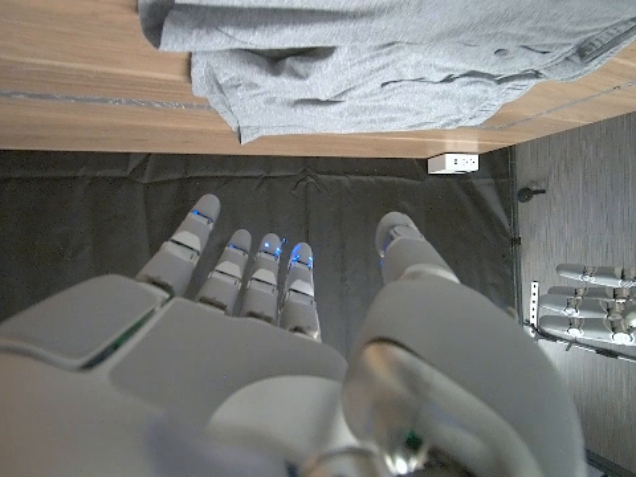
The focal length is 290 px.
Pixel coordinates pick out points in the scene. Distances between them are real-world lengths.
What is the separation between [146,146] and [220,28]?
0.430 metres

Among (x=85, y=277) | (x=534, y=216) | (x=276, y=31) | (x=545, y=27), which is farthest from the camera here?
(x=534, y=216)

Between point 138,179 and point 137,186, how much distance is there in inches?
0.57

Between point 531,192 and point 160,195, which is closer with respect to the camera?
point 160,195

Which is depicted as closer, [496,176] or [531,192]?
[496,176]

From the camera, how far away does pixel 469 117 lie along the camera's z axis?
55.7cm

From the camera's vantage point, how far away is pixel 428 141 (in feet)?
2.570

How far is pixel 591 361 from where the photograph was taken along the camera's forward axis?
164.6cm

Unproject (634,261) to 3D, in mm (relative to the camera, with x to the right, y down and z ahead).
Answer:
(1446, 102, 1542)

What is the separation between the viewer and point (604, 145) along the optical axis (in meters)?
1.676

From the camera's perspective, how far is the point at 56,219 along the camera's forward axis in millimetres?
562

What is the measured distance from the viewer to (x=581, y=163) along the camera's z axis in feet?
5.697

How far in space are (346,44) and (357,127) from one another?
25.1 centimetres

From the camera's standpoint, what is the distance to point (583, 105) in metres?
0.640

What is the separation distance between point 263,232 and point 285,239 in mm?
63

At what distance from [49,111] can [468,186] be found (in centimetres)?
113.8

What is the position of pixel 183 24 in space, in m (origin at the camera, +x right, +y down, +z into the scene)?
(-0.111, -0.162, 0.232)

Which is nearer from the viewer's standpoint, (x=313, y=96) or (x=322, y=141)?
(x=313, y=96)

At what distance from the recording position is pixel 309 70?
0.317 metres

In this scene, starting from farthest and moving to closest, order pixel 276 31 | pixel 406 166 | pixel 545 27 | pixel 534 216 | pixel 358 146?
pixel 534 216 → pixel 406 166 → pixel 358 146 → pixel 545 27 → pixel 276 31

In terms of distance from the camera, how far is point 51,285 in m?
0.556

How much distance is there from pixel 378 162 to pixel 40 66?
78.1cm

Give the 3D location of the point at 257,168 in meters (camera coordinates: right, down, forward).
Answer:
(-0.159, -0.165, 0.743)
